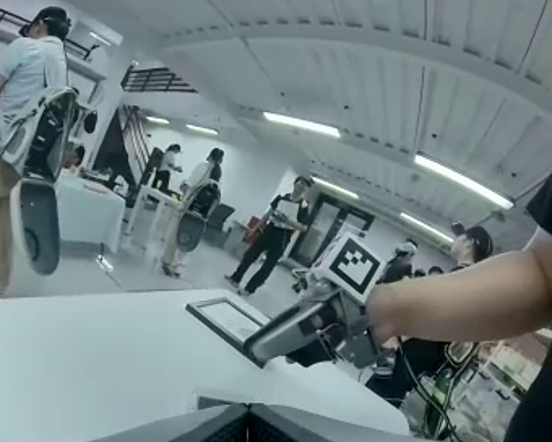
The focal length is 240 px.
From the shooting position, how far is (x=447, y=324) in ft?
0.909

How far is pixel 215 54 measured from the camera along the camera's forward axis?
335.5cm

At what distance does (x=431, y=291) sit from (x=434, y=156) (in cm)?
371.2

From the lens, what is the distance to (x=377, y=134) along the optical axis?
359.6cm

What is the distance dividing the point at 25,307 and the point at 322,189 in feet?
16.543

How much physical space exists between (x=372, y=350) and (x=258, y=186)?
16.238ft

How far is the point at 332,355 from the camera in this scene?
11.33 inches

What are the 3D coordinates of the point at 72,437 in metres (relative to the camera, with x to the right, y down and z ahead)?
(-0.180, 0.183, 0.116)

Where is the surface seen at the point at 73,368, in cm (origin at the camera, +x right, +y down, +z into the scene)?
(-23.3, 15.8, 19.0)

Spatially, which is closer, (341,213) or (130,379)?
(130,379)

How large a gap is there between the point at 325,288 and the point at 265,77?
390.4 cm

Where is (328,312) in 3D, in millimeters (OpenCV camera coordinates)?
(62, 102, 265)

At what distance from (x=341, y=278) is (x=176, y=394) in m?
0.251

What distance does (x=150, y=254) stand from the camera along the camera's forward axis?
296.7 cm

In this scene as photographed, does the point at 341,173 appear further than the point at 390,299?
Yes

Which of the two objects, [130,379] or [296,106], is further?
[296,106]

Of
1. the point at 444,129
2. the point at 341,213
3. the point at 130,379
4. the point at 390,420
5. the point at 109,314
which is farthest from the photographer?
the point at 341,213

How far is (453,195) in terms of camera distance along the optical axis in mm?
3743

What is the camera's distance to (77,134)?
2452mm

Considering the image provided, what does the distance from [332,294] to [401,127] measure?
139.00 inches

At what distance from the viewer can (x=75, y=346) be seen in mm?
221

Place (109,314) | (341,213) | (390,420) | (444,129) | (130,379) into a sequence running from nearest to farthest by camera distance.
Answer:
(130,379)
(109,314)
(390,420)
(444,129)
(341,213)

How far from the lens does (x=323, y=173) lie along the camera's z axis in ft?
16.916
